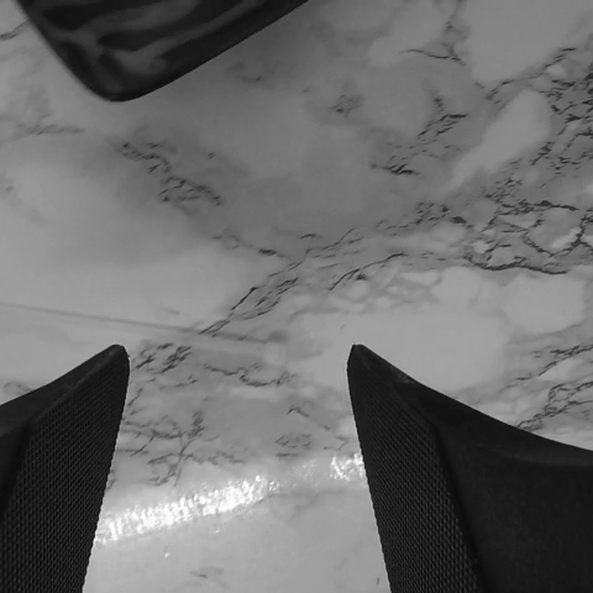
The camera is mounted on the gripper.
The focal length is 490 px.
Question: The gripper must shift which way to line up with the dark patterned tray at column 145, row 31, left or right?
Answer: left

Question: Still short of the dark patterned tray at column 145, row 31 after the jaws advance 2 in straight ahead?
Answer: Yes

